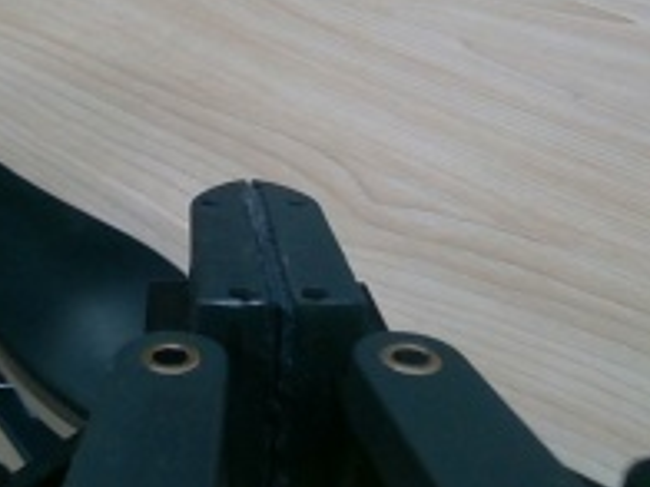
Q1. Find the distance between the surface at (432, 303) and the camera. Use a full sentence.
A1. In this image, the depth of the surface at (432, 303) is roughly 24.9 cm.

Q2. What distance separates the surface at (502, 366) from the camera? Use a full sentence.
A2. The camera's distance to the surface at (502, 366) comes out to 23.5 cm.

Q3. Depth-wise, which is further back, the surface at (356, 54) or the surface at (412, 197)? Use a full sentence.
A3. Seen from the camera, of the surface at (356, 54) and the surface at (412, 197) the further one is the surface at (356, 54).

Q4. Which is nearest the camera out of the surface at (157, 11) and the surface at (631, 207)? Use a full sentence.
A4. Of the surface at (157, 11) and the surface at (631, 207), nearest the camera position is the surface at (631, 207).

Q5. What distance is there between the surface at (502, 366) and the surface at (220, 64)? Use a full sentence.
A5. As the crow flies, the surface at (502, 366) to the surface at (220, 64) is 19.1 cm.

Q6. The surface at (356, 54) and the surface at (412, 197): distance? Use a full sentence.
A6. The distance from the surface at (356, 54) to the surface at (412, 197) is 9.5 cm.

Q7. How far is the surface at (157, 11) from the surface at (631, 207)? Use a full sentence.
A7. The straight-line distance between the surface at (157, 11) and the surface at (631, 207) is 24.3 cm.

